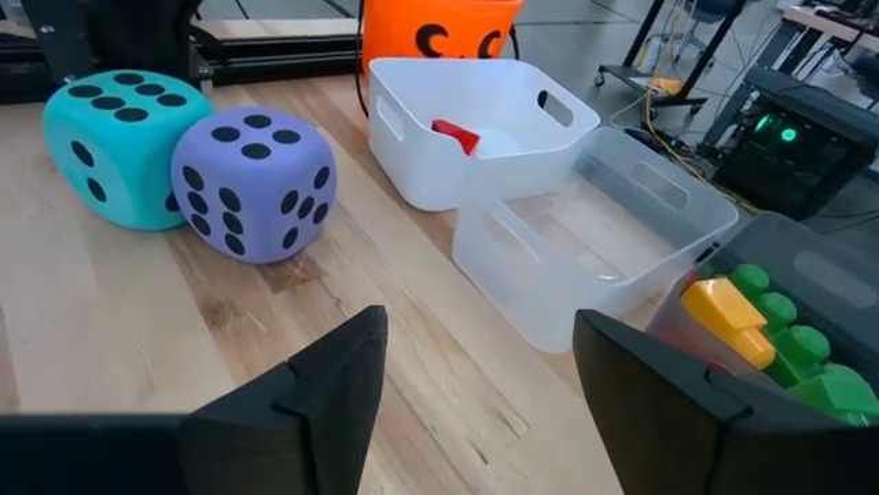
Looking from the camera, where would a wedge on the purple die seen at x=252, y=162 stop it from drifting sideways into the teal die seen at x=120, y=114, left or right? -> Left
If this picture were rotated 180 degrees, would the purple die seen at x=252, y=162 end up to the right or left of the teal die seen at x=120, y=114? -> Left
